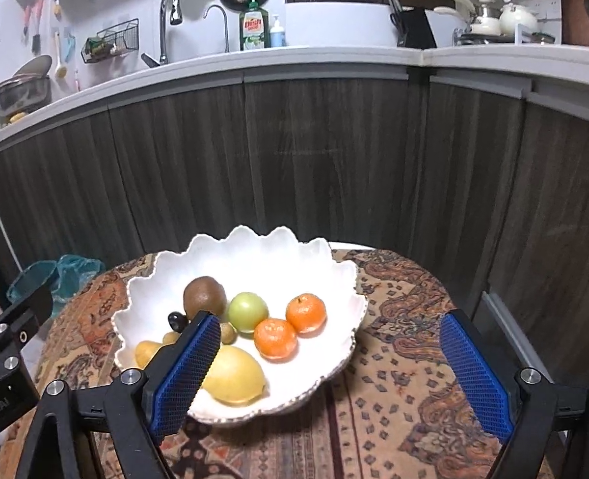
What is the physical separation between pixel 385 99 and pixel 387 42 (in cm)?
59.9

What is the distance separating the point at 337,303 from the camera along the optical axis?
0.333 m

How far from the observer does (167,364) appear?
0.080m

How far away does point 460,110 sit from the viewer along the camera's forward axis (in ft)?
1.540

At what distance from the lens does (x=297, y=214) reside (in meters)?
0.819

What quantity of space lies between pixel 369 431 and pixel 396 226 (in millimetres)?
676

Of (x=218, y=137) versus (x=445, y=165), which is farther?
(x=218, y=137)

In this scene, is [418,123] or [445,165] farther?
[418,123]

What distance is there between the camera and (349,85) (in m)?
0.636

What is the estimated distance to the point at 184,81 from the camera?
0.636 meters

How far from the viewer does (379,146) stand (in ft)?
2.338

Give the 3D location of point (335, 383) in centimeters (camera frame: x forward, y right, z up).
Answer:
(28.4, 3.9, -14.8)

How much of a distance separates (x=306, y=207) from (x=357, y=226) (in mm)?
156

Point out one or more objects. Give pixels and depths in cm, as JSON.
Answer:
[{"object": "lemon", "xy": [233, 375], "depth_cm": 24.7}, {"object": "green apple", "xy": [248, 311], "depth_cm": 32.2}, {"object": "white scalloped bowl", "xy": [168, 278], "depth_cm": 38.4}, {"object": "patterned cloth", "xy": [374, 406], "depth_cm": 25.4}, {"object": "brown kiwi", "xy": [205, 294], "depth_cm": 33.9}]

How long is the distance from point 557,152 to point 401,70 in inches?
18.74

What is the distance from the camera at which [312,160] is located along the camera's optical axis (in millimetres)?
739

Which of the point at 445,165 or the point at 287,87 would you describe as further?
the point at 287,87

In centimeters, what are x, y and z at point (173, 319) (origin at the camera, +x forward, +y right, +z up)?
(33.3, -14.6, -9.4)
